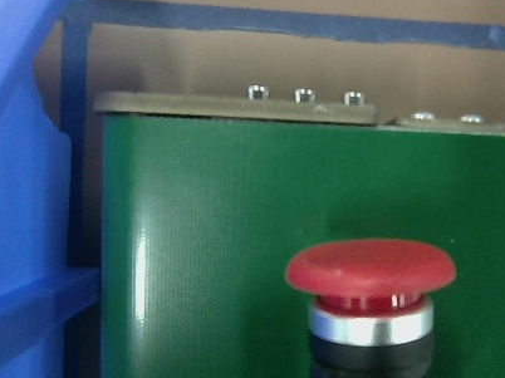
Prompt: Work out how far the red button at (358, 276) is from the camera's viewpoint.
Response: 134 millimeters.

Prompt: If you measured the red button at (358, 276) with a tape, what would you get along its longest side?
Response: 41 millimeters.

